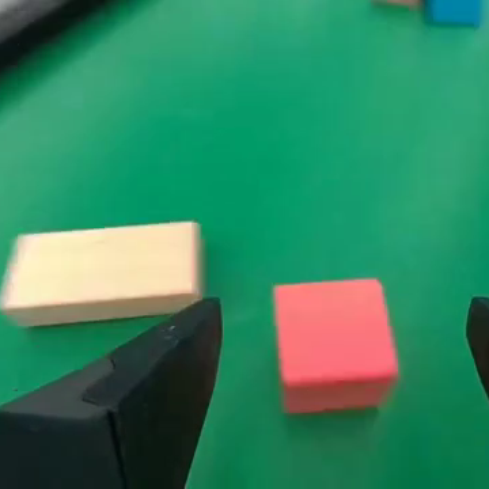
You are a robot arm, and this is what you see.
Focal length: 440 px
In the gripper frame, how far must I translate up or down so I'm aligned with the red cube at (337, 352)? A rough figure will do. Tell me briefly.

11 millimeters down in the wrist view.

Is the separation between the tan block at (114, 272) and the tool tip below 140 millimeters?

Yes.

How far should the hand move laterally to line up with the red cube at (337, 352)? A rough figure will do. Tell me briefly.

Probably 1 millimeter left.

